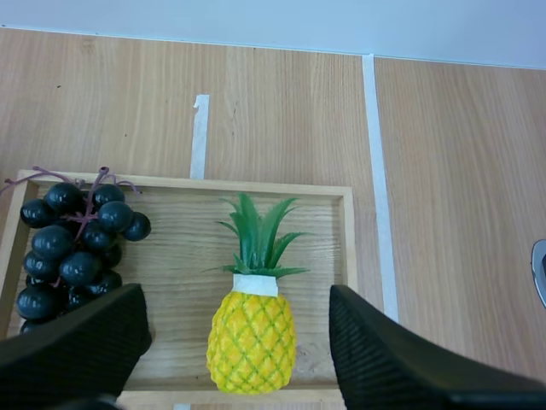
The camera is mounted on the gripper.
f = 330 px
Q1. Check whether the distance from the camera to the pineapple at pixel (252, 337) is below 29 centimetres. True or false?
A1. True

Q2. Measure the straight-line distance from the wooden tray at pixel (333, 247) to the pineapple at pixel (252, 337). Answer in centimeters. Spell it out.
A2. Eleven centimetres

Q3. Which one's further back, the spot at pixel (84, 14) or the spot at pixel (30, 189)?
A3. The spot at pixel (84, 14)

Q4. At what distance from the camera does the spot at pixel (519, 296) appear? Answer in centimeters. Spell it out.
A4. Twenty-nine centimetres

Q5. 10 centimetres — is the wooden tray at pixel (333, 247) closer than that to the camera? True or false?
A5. False

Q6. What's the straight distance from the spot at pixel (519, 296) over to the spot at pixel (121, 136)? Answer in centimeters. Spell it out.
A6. Thirty-eight centimetres

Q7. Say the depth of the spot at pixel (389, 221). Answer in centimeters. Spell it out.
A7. Twenty-nine centimetres

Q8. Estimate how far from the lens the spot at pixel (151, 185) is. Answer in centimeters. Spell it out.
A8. Twenty-six centimetres

